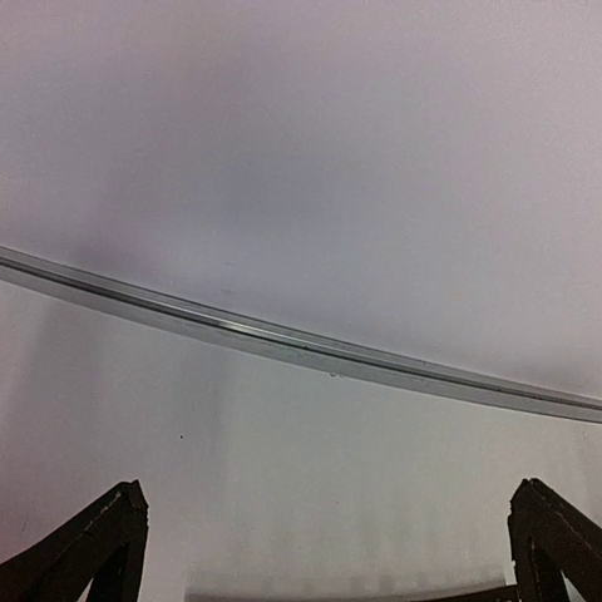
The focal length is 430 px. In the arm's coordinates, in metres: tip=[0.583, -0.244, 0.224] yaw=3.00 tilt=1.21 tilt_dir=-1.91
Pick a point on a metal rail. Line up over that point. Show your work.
Metal rail: at (122, 300)
Where the gripper would land: (182, 558)
Gap right in the picture ~ -0.088 m
Gap up in the picture ~ 0.198 m
Picture right, in the arm's axes = (cos(yaw), sin(yaw)) = (cos(3.00), sin(3.00)) = (-0.990, 0.141)
Picture up, in the arm's axes = (-sin(yaw), cos(yaw)) = (-0.141, -0.990)
Move = gap right * picture right + gap up * picture up = -0.088 * (-0.990, 0.141) + 0.198 * (-0.141, -0.990) = (0.059, -0.208) m
New position = tip + move = (0.583, -0.244) + (0.059, -0.208) = (0.642, -0.452) m
Length of the move = sqrt(0.059**2 + (-0.208)**2) = 0.216 m
Already lined up (within 0.02 m)? 0.216 >= 0.02, so no
